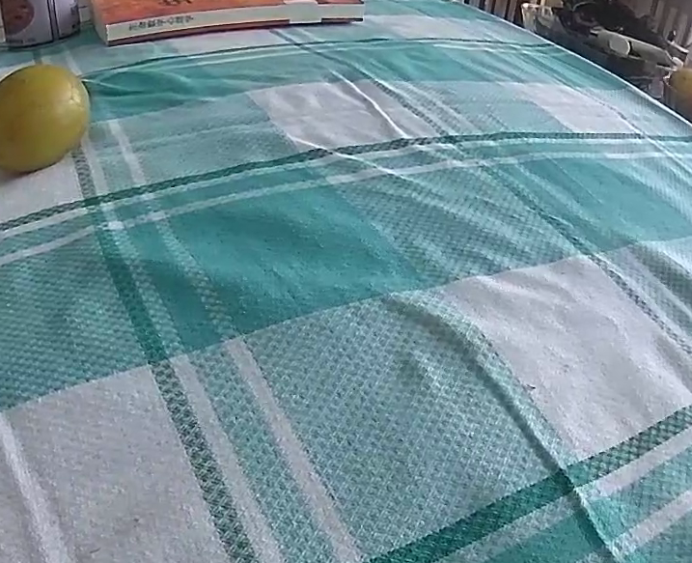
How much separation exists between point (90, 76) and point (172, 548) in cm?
32.0

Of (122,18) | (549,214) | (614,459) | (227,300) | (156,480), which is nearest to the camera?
(156,480)

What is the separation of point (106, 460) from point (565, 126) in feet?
1.048

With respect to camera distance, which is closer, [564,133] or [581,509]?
[581,509]

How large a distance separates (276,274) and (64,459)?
90mm

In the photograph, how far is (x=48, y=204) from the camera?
8.63 inches

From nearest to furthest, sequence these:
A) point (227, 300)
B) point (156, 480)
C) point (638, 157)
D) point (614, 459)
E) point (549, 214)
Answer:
point (156, 480), point (614, 459), point (227, 300), point (549, 214), point (638, 157)

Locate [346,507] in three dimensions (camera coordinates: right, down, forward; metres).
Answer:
(0.001, 0.051, 0.129)

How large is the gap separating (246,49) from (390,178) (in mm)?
196

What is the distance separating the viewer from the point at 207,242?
0.204 metres

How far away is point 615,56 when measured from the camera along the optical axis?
0.663 m

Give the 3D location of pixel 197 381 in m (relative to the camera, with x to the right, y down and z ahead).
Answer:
(-0.040, 0.026, 0.154)

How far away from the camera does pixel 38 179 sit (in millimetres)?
234

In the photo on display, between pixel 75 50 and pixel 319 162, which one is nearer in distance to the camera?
pixel 319 162

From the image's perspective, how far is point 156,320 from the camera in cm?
17.1

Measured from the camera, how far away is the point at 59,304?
0.572 ft

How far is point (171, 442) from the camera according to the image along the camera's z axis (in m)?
0.138

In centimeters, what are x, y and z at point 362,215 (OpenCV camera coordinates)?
(0.6, -2.5, 22.8)

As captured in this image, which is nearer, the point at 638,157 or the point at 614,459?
the point at 614,459

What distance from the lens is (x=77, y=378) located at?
0.150 metres

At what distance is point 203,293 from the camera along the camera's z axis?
182mm

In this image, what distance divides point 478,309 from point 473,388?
35mm

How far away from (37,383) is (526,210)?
201 millimetres
